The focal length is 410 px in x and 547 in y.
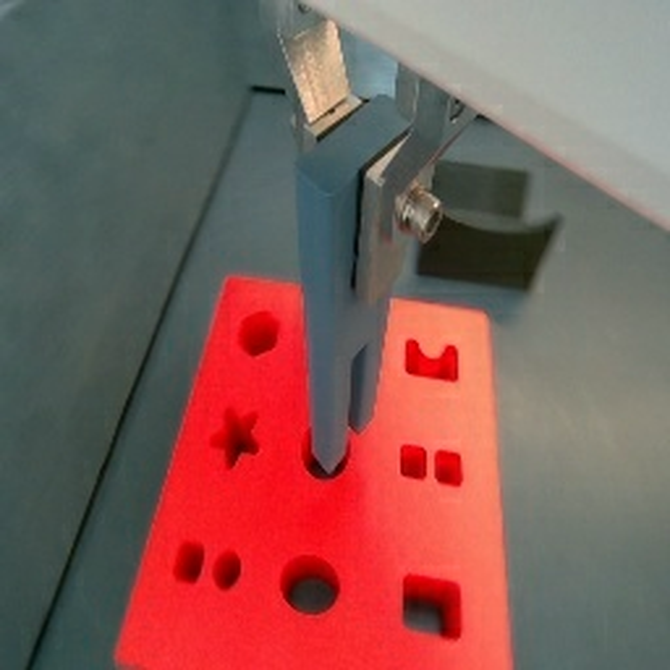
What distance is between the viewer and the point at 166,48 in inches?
18.45

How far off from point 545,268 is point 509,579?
0.256m

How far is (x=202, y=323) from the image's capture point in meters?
0.410

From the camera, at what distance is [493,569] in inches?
10.20

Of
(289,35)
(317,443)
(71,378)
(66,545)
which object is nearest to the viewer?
(289,35)

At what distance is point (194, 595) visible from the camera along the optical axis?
254 millimetres

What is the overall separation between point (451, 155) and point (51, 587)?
20.81 inches

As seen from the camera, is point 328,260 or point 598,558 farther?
point 598,558

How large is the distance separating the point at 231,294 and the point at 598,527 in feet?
1.087

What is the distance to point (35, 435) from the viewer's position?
303 mm

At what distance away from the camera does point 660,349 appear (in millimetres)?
391

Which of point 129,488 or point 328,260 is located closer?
point 328,260

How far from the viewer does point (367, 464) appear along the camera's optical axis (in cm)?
29.1

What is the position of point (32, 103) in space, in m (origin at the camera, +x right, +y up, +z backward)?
(-0.247, 0.148, -0.341)

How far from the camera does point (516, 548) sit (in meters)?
0.313

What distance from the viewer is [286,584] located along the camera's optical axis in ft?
0.905

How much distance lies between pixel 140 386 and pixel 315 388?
0.257 m

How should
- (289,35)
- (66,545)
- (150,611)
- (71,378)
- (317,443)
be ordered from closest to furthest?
(289,35) < (317,443) < (150,611) < (66,545) < (71,378)

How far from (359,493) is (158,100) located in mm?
382

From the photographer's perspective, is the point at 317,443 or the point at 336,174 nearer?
the point at 336,174

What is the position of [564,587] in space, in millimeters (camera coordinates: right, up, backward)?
(175, -139, -300)

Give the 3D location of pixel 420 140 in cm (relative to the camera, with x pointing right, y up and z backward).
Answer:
(2.5, 4.0, -11.0)

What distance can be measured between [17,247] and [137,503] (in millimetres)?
177
